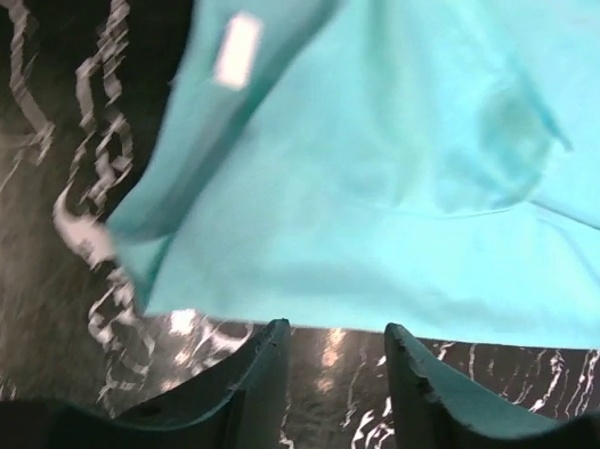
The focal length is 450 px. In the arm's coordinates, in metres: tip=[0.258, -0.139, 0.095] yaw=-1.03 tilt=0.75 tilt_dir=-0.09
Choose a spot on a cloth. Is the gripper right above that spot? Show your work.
Cloth: at (453, 170)
Going straight down, the gripper lands at: (254, 271)
Error right in the picture ≈ 0.122 m
Error up in the picture ≈ 0.048 m
Picture right, in the arm's axes = (cos(yaw), sin(yaw)) = (cos(-1.03), sin(-1.03)) = (0.515, -0.857)
Picture up, in the arm's axes = (-sin(yaw), cos(yaw)) = (0.857, 0.515)
Move = error right · picture right + error up · picture up = 0.122 · (0.515, -0.857) + 0.048 · (0.857, 0.515) = (0.104, -0.080) m
Target = tip + move = (0.258, -0.139) + (0.104, -0.080) = (0.362, -0.219) m
Distance to move = √(0.104² + (-0.080)²) = 0.131 m
Lined up (within 0.02 m)? 0.131 ≥ 0.02, so no
